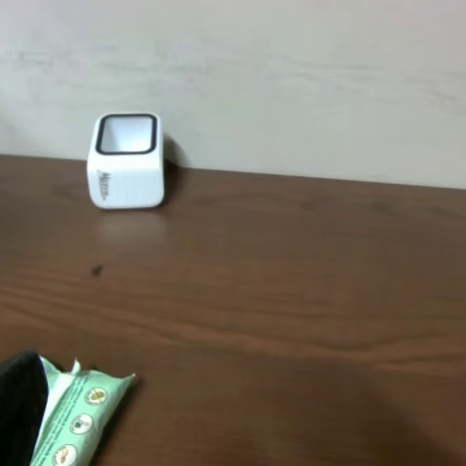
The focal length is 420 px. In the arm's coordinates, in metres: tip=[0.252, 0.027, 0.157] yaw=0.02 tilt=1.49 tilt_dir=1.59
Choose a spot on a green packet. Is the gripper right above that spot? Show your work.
Green packet: at (86, 392)
Where the gripper would land: below the image
Gap right in the image ≈ -0.099 m
Gap up in the image ≈ 0.106 m
Image right, in the arm's axes = (cos(yaw), sin(yaw)) = (cos(0.02), sin(0.02)) = (1.000, 0.020)
Image up, in the arm's axes = (-sin(yaw), cos(yaw)) = (-0.020, 1.000)
Move = gap right × image right + gap up × image up = -0.099 × (1.000, 0.020) + 0.106 × (-0.020, 1.000) = (-0.101, 0.104) m
Goal = tip + move = (0.252, 0.027) + (-0.101, 0.104) = (0.151, 0.131) m
Distance to move = √((-0.101)² + 0.104²) = 0.145 m
Lined up (within 0.02 m)? 0.145 ≥ 0.02, so no
